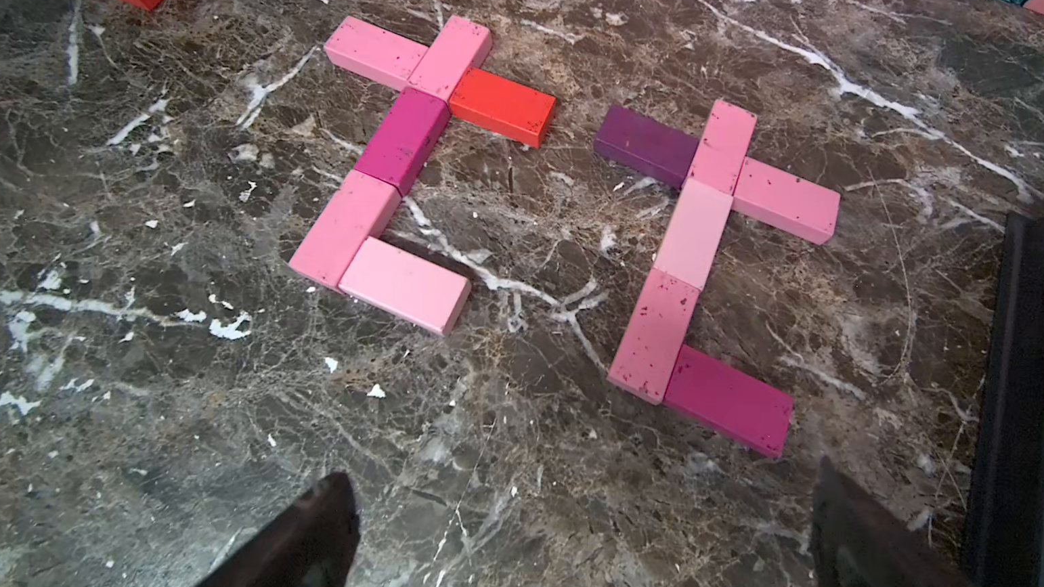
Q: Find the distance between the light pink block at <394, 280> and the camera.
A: 23.9cm
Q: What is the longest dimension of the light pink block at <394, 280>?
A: 6.3cm
